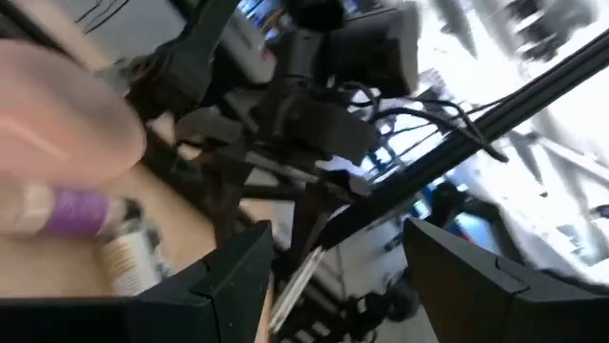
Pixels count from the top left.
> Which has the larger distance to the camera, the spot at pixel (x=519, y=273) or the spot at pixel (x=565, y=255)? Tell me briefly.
The spot at pixel (x=565, y=255), I'd say.
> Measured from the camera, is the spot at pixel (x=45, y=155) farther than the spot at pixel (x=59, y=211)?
Yes.
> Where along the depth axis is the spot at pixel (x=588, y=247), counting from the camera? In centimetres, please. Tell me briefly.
About 348.3 cm.
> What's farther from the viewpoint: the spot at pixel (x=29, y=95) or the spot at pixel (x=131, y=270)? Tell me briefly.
The spot at pixel (x=29, y=95).
